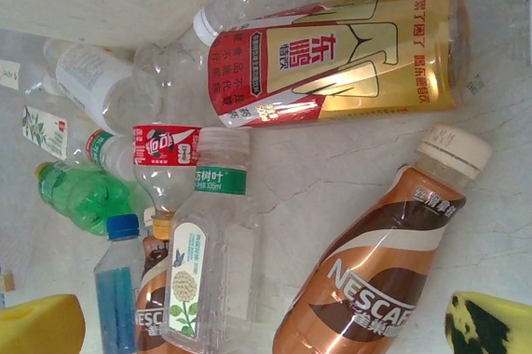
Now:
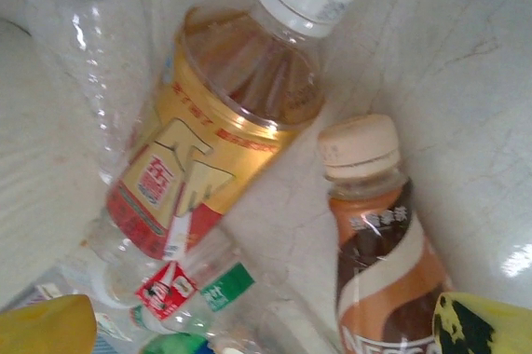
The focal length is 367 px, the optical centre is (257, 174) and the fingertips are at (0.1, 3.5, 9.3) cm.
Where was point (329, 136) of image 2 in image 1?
[452, 127]
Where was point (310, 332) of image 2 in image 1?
[244, 266]
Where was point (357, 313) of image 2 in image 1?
[368, 253]
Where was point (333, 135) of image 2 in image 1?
[455, 128]
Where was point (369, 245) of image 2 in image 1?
[413, 216]
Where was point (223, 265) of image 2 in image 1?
[232, 162]
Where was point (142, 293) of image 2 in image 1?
[147, 131]
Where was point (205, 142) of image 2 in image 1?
[397, 56]
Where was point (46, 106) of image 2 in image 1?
out of view
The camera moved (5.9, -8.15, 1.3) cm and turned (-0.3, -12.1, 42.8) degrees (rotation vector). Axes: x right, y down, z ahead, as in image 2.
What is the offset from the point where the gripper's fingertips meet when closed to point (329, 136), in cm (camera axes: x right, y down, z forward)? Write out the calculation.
Same point in image 1: (452, 127)
Lens distortion: small
Corrected for the turn = (452, 127) rotated by (0.3, 12.1, -42.8) degrees = (457, -46)
Disparity in y = -46 - 136 = -182 px
Pixels from centre = -46 - 174 = -220 px
Depth = (focal length * move down - pixels from centre * move ahead) / disparity = (367 * (-8.15) - (-220) * 1.3) / (-182) = (-2991.05 - (-286)) / (-182) = -2705.05 / (-182) = 14.9 cm
Right of the camera = (x - centre x) * depth / focal length = (329 - 257) * 14.9 / 367 = 2.9 cm
Down from the camera = (y - centre y) * depth / focal length = (136 - 174) * 14.9 / 367 = -1.5 cm
Offset = (right, down, depth) - fingertips = (2.9, -1.5, 14.9) - (0.1, 3.5, 9.3) = (2.8, -5.0, 5.6) cm
Would closing now pinch that exact spot? no
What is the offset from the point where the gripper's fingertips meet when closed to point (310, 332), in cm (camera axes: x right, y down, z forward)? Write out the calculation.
Same point in image 1: (244, 266)
Lens distortion: small
Corrected for the turn = (244, 266) rotated by (0.3, 12.1, -42.8) degrees = (383, 223)
Disparity in y = 223 - 332 = -109 px
Pixels from centre = 223 - 174 = 49 px
Depth = (focal length * move down - pixels from centre * move ahead) / disparity = (367 * (-8.15) - 49 * 1.3) / (-109) = (-2991.05 - 63.7) / (-109) = -3054.75 / (-109) = 28.0 cm
Right of the camera = (x - centre x) * depth / focal length = (310 - 257) * 28.0 / 367 = 4.0 cm
Down from the camera = (y - centre y) * depth / focal length = (332 - 174) * 28.0 / 367 = 12.1 cm
Offset = (right, down, depth) - fingertips = (4.0, 12.1, 28.0) - (0.1, 3.5, 9.3) = (3.9, 8.6, 18.7) cm
Would closing now pinch that exact spot? no
